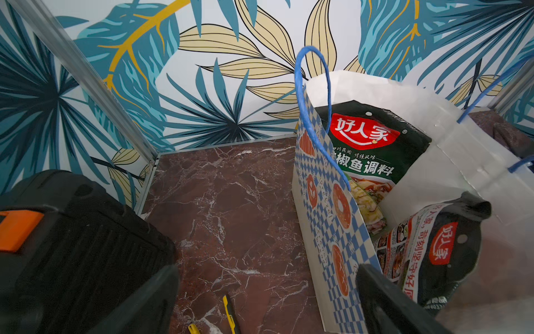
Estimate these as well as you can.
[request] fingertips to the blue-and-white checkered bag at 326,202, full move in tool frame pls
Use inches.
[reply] In the end effector's own frame, reaching the blue-and-white checkered bag at 326,202 takes a move of 2.8 inches to the right, 1.9 inches down and 4.6 inches forward.
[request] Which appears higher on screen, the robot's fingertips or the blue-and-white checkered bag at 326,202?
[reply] The blue-and-white checkered bag at 326,202 is higher in the photo.
